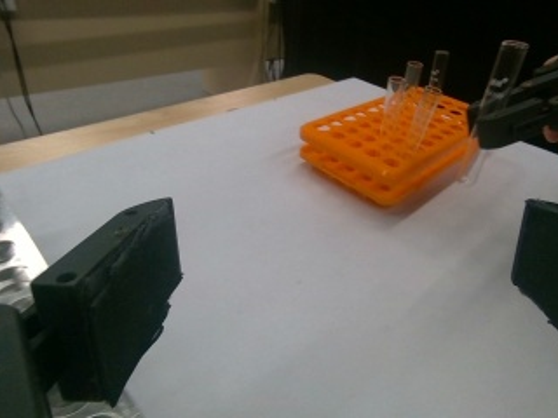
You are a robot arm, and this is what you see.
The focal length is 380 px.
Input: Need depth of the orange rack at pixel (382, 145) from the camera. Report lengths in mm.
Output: Close to 376 millimeters.
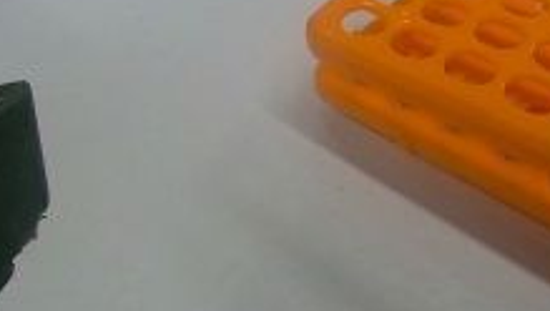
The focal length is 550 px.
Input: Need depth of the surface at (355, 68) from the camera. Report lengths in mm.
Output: Close to 206 millimeters.
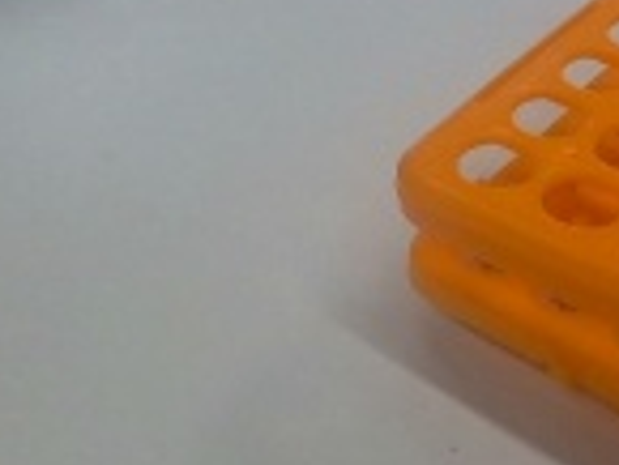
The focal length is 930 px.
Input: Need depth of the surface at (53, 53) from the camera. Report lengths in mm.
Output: Close to 360 millimeters.
